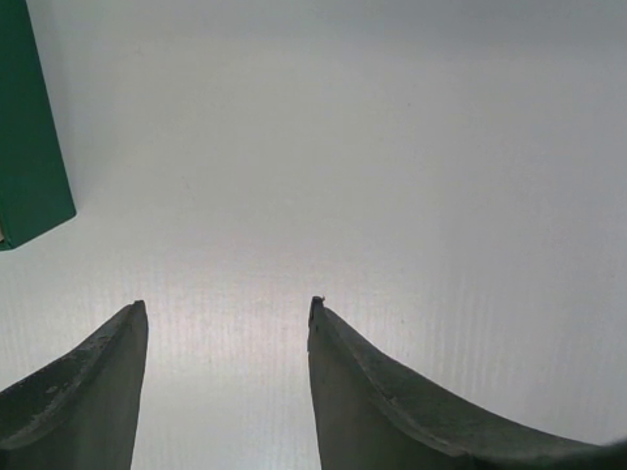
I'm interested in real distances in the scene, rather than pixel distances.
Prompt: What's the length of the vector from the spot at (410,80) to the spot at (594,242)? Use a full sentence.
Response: The 3D distance between the spot at (410,80) and the spot at (594,242) comes to 10.6 cm.

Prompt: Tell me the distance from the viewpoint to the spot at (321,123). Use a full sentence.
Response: The spot at (321,123) sits 25.4 cm from the camera.

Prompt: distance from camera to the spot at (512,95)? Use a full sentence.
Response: Looking through the camera, the spot at (512,95) is about 24.6 cm away.

